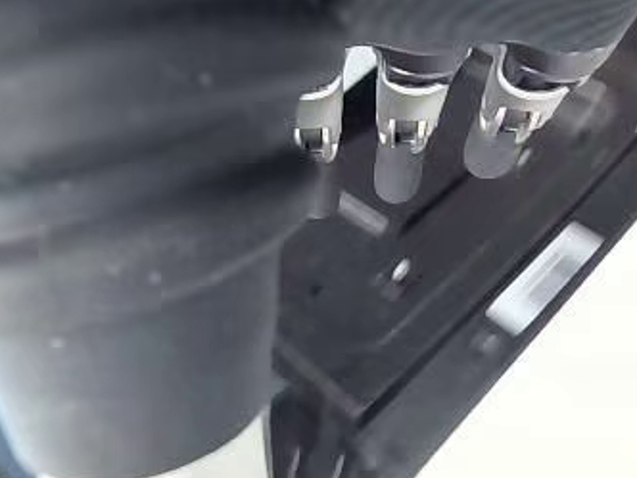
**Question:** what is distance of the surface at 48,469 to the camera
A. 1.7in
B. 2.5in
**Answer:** B.

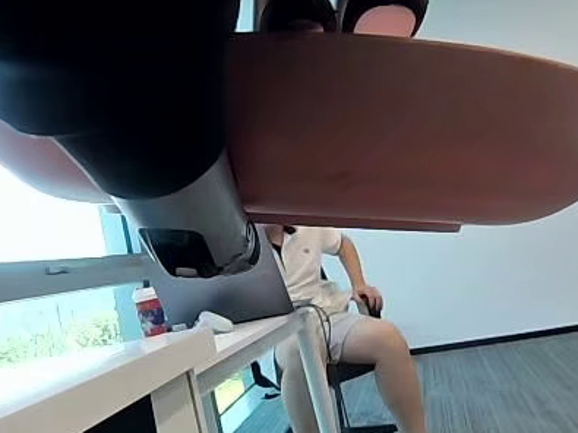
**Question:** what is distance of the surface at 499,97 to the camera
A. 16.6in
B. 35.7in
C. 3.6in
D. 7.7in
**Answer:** C.

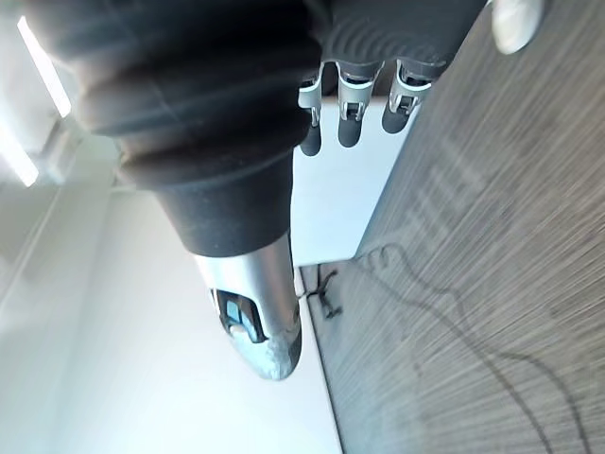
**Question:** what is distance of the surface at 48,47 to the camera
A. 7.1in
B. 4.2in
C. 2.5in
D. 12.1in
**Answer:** C.

